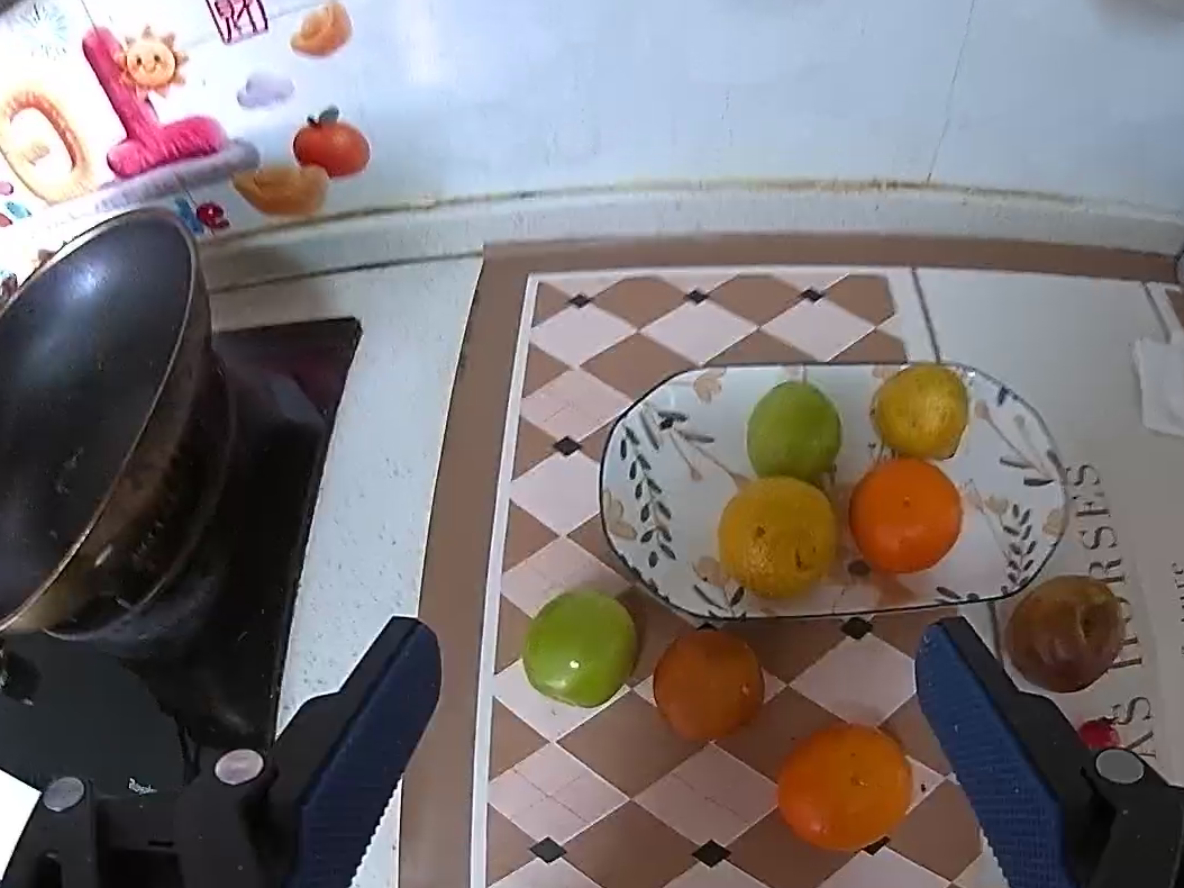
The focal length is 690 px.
I'm about to grab the green fruit @ (579, 641). How wide is it?
5.4 centimetres
how far the orange @ (847, 778) from the green fruit @ (579, 641)
14.2 centimetres
is the yellow lemon @ (779, 529) over 10 centimetres wide
no
